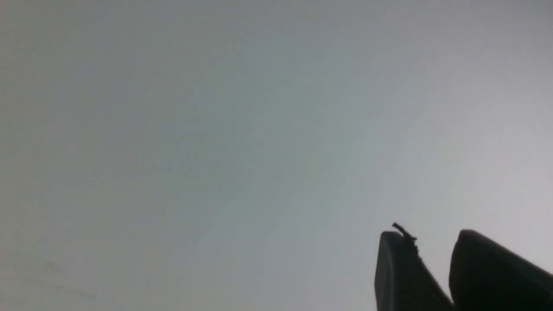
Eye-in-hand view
**Question:** At what distance from the camera does point 13,101 appear?
(A) 390 millimeters
(B) 551 millimeters
**Answer:** B

**Question:** Depth estimate for point 2,80, please.
(A) 1562 millimeters
(B) 923 millimeters
(C) 2644 millimeters
(D) 545 millimeters
**Answer:** D

**Question:** Need to know the nearer one: point 390,276 or point 454,90.
(A) point 454,90
(B) point 390,276
**Answer:** B

**Question:** How far from the camera would you say point 218,239 is?
(A) 176 millimeters
(B) 600 millimeters
(C) 325 millimeters
**Answer:** B

**Question:** Find out if point 44,225 is farther than 400 millimeters from the camera
(A) Yes
(B) No
**Answer:** A

**Question:** What's the camera's distance to point 432,138?
(A) 281 millimeters
(B) 596 millimeters
(C) 193 millimeters
(D) 409 millimeters
**Answer:** B

**Question:** How far is point 2,80 from point 44,225?
(A) 214 millimeters
(B) 389 millimeters
**Answer:** A

